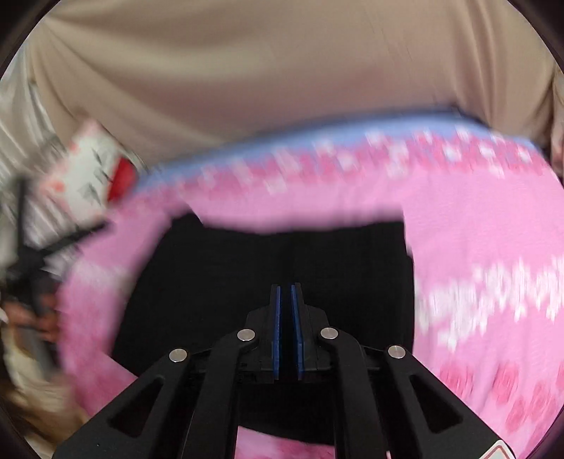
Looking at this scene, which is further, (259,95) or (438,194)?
(259,95)

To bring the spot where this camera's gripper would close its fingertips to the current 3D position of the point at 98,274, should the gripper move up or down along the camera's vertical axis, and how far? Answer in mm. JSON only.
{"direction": "down", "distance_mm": 54}

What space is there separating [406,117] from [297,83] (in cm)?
23.8

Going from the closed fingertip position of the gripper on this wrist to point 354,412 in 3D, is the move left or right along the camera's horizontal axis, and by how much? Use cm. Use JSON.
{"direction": "right", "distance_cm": 1.8}

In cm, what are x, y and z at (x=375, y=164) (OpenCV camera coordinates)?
(14.4, -11.1, 30.3)

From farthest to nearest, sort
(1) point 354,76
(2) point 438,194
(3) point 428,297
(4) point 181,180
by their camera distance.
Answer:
(4) point 181,180 > (1) point 354,76 > (2) point 438,194 > (3) point 428,297

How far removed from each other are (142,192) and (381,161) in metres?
0.69

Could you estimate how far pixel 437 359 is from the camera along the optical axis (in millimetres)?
114

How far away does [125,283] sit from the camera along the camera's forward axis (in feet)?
1.02

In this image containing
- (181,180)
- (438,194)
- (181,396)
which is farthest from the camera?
(181,180)

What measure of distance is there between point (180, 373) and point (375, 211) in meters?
0.25

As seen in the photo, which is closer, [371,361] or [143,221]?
[371,361]

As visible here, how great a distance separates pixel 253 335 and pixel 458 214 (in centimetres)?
25.3

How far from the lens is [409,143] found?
309 millimetres

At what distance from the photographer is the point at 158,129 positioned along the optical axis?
1.569 ft

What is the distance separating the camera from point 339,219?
0.25m

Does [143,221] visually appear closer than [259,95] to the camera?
No

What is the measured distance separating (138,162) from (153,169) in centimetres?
7.1

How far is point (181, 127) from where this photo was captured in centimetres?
46.7

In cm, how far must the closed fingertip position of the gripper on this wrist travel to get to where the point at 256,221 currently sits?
18.6

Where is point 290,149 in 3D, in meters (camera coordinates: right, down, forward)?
(0.016, -0.174, 0.419)

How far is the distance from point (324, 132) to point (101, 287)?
1.896 feet

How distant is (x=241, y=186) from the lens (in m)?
0.39

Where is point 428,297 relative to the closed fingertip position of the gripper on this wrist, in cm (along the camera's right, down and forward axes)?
(12.4, 1.6, 2.2)

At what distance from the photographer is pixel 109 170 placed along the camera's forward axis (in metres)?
0.54

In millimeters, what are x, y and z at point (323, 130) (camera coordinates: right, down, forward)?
(85, -225, 420)

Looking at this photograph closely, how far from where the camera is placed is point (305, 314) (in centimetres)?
9.5
